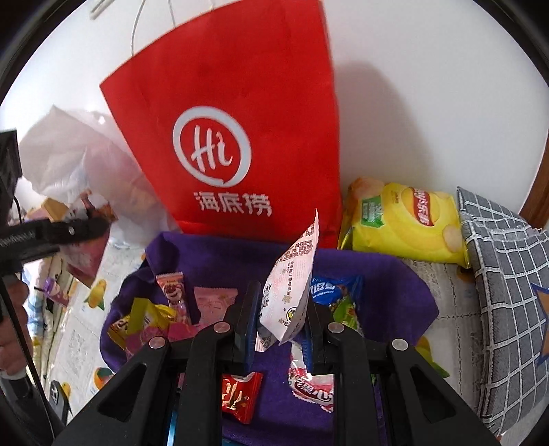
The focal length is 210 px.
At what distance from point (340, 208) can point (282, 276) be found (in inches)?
5.48

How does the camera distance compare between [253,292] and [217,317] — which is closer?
[253,292]

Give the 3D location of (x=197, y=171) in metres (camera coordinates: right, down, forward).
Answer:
(-0.081, -0.062, 0.194)

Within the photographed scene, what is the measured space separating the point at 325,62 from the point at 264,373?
254 millimetres

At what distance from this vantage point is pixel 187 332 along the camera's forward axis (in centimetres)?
16.4

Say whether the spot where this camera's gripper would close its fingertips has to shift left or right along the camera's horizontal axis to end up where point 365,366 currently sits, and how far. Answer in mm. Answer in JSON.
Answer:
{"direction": "right", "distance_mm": 26}

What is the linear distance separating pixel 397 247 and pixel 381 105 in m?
0.178

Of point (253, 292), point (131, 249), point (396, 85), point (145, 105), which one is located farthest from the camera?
point (131, 249)

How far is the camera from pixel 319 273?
226 mm

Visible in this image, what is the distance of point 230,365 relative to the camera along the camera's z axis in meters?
0.064

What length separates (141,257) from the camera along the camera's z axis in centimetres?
31.1

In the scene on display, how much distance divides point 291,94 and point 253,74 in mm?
29

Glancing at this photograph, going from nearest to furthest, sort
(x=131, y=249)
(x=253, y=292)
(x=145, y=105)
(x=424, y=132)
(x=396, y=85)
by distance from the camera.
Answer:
(x=253, y=292) → (x=145, y=105) → (x=396, y=85) → (x=424, y=132) → (x=131, y=249)

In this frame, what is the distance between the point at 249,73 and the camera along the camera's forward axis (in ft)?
0.357

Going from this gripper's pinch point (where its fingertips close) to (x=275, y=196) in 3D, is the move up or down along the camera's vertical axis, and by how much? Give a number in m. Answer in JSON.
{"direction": "up", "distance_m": 0.071}

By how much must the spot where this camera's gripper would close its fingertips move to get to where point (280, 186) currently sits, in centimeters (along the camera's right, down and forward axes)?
(0.0, -7.7, 5.2)

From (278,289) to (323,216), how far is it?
0.124 meters

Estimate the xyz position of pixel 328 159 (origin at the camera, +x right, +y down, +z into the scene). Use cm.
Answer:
(3.7, -5.5, 14.8)

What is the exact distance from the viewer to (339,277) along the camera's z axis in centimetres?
21.7

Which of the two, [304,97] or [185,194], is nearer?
[304,97]

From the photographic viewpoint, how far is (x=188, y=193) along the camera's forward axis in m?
0.224

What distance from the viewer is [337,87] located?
0.208 meters

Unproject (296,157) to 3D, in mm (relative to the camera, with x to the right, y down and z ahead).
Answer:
(14, -58, 154)

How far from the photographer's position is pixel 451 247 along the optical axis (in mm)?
194

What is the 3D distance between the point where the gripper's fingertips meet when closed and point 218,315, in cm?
11.5

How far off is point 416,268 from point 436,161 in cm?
16.6

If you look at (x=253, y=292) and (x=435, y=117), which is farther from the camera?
(x=435, y=117)
